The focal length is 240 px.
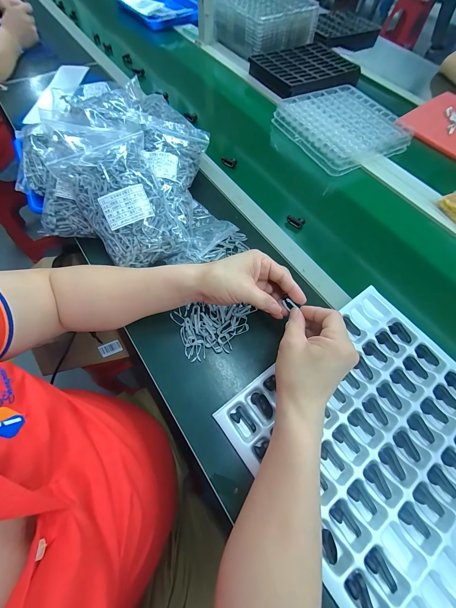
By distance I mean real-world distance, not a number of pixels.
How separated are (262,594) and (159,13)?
1433 millimetres

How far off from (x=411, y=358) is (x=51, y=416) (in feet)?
1.54

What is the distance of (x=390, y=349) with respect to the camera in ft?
1.19

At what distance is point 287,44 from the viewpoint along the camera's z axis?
29.95 inches

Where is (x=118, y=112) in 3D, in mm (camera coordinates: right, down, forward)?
(-218, -379, 467)

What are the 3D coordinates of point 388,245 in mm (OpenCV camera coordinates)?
(496, -182, 730)

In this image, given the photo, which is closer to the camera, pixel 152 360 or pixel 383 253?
pixel 152 360

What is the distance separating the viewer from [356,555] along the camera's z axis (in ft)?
0.83

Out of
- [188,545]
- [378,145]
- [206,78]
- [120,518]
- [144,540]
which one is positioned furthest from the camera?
[206,78]

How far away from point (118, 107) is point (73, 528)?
0.66 m

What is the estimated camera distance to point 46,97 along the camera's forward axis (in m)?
0.62

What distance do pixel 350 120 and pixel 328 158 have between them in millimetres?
151

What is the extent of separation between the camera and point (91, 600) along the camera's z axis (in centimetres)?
19.0

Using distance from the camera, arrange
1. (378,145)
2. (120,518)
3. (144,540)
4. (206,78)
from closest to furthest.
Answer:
(120,518) < (144,540) < (378,145) < (206,78)

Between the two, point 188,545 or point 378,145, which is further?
point 378,145

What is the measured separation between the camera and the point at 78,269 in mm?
343

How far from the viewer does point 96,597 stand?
0.20 metres

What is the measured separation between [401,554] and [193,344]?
1.129 feet

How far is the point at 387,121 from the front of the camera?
0.58m

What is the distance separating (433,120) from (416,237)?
30.9cm

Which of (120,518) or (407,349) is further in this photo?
(407,349)

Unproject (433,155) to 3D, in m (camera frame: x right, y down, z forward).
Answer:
(0.503, -0.365, 0.578)

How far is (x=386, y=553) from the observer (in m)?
0.26
